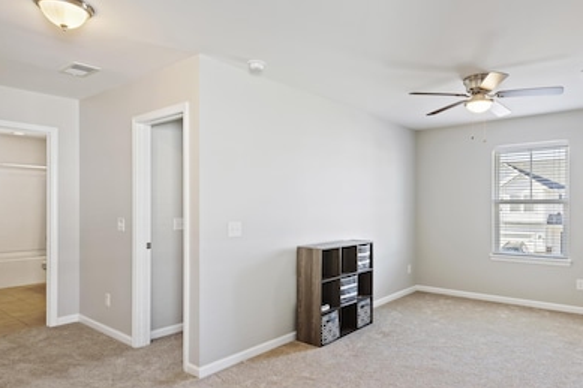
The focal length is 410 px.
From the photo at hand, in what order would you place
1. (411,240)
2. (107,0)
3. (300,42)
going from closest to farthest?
(107,0), (300,42), (411,240)

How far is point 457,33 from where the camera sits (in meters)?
2.74

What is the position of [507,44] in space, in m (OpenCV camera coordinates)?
(1.56, -1.08, 2.85)

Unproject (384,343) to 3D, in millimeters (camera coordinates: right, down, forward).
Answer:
(905, 1441, 3835)

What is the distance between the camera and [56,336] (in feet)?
14.4

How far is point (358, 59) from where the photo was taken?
3.33 meters

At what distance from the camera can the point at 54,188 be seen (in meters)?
4.77

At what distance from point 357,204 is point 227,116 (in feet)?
6.90

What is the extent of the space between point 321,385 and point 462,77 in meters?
2.86

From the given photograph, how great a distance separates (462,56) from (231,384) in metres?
3.04

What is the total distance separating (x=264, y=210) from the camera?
382 cm

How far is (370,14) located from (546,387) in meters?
2.88

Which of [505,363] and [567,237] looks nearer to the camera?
[505,363]

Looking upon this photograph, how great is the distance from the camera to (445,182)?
18.9ft

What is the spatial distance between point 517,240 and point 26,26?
17.8 feet

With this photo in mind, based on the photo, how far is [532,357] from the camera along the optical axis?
10.9 ft

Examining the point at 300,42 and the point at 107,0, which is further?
the point at 300,42

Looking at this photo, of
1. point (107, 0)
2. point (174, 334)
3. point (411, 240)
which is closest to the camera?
point (107, 0)

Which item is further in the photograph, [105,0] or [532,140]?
[532,140]

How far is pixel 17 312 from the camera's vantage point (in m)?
5.45

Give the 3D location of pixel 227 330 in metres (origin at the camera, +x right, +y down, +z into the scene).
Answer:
(-0.51, 1.13, 3.47)

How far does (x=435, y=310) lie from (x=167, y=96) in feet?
12.5

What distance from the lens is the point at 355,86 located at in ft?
13.3
